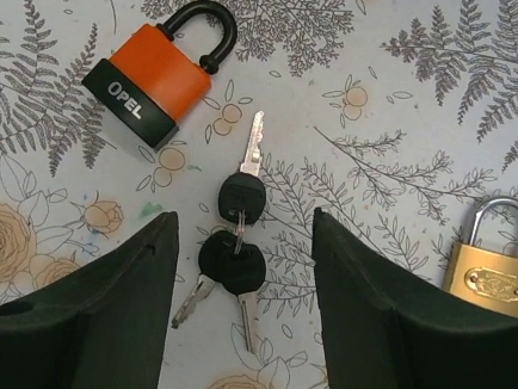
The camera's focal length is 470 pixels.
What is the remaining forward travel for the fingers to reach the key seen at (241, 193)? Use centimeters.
about 5.1 cm
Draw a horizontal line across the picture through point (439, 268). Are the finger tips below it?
no
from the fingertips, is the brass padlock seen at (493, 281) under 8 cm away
no
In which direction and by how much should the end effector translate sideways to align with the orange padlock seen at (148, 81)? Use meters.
left by 0.043 m
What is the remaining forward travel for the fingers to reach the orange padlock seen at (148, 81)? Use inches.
about 3.2 in
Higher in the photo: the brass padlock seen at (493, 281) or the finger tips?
the finger tips
